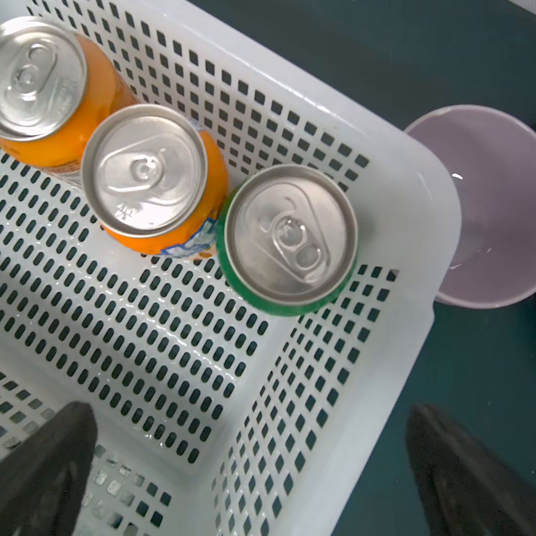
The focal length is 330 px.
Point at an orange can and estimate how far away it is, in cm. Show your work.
Location: (47, 86)
Edge pixels: (6, 151), (83, 37)
Span in the image = √((83 - 6)² + (151 - 37)²) = 138 px
Actual span ≈ 6.0 cm
Depth = focal length · actual span / span in the image = 330 · 6.0 / 138 = 14.3 cm
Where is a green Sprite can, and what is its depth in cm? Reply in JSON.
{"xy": [288, 226], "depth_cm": 13.8}
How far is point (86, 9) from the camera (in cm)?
19.2
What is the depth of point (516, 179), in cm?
22.0
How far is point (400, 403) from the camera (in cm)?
24.2
